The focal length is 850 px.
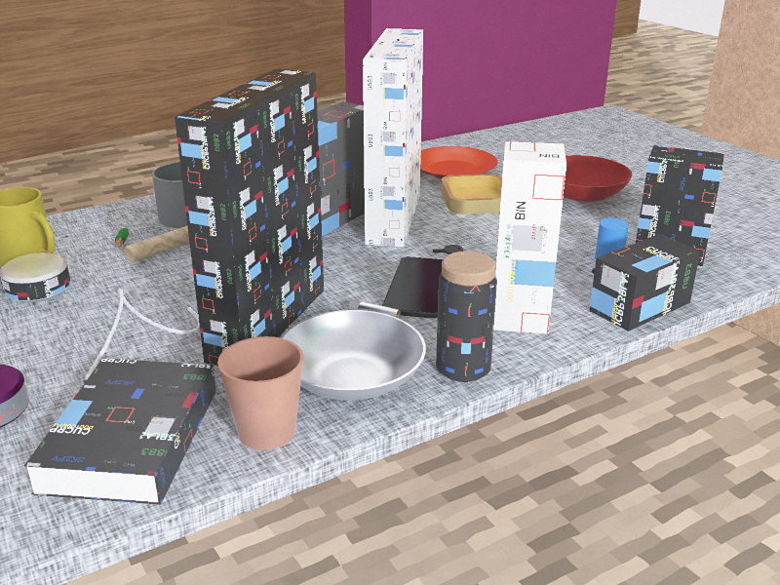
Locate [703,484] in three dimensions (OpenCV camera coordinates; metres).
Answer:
(0.669, 0.409, 1.819)

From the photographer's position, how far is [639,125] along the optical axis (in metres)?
1.803

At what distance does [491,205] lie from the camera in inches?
54.25

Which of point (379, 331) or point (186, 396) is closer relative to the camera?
point (186, 396)

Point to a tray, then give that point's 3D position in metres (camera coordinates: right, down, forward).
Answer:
(472, 193), at (0.140, -0.169, 1.451)

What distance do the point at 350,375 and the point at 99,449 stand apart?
28.6 centimetres

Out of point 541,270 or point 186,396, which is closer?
point 186,396

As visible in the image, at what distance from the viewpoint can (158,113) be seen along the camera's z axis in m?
3.906

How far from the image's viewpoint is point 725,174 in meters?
1.547

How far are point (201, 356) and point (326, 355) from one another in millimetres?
148

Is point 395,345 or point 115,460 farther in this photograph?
point 395,345

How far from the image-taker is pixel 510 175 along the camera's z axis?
37.84 inches

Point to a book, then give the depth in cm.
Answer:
(124, 432), 82.1 cm

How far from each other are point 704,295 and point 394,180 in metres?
0.453

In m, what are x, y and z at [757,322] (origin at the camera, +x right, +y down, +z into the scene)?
(1.009, 0.082, 2.342)

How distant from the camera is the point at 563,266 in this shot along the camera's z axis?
1215mm

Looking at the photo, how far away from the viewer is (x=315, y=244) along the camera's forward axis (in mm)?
1093

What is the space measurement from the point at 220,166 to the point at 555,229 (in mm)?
387

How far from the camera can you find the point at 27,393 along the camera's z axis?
0.916 m
